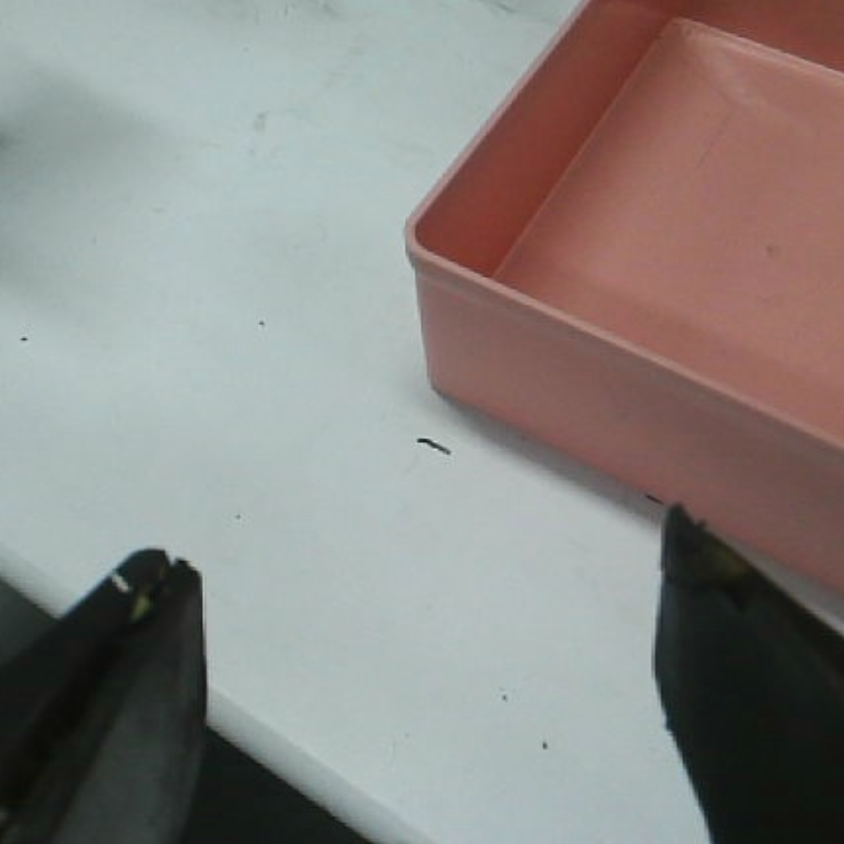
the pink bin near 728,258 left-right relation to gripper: Right.
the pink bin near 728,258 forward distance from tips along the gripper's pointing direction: 36cm.
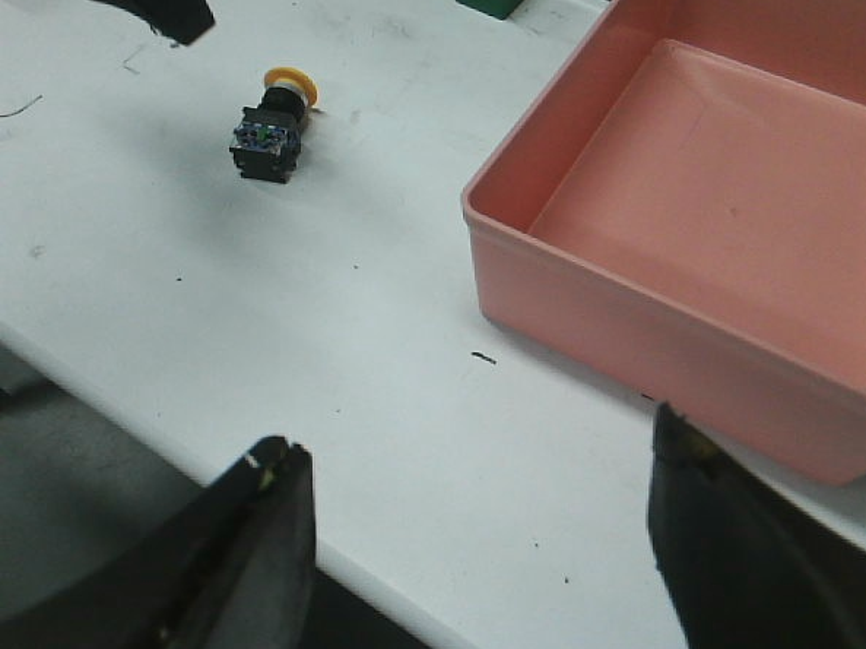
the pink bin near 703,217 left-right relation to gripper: Right.
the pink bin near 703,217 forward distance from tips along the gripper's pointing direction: 36cm.
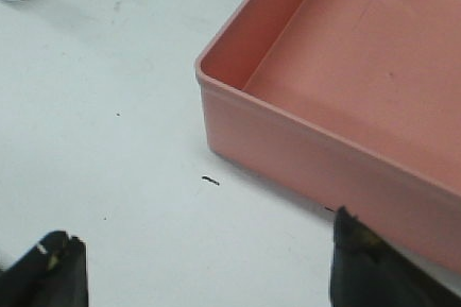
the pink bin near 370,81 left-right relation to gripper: Right.
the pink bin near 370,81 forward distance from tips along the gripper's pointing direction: 36cm.
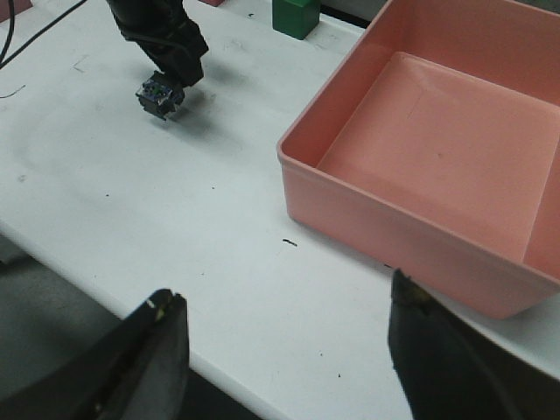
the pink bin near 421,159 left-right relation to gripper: Right.
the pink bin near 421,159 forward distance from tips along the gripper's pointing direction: 36cm.
